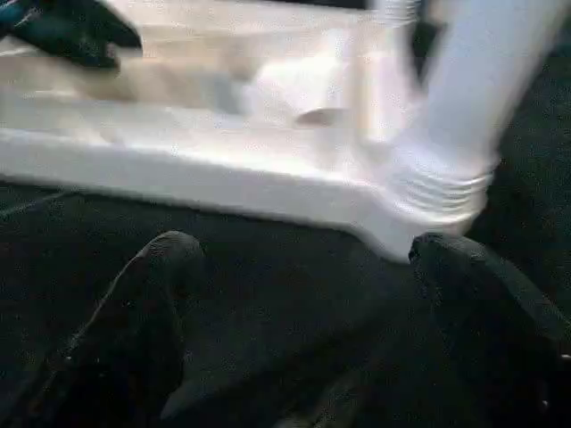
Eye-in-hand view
Give me the range from the camera to the spot at (x=458, y=403). Give it in inches. Answer: 6.9 in
The spot at (x=216, y=413) and the spot at (x=349, y=233): which of them is farther from the lens? Answer: the spot at (x=349, y=233)
What's the camera depth reading for the spot at (x=136, y=202)? Give it in inches. Answer: 9.8 in
Give me the range from the camera to the spot at (x=137, y=240). Give it in inches. Answer: 8.9 in
I need to know which is nearer the camera, the spot at (x=373, y=249) or the spot at (x=103, y=283). Answer: the spot at (x=103, y=283)
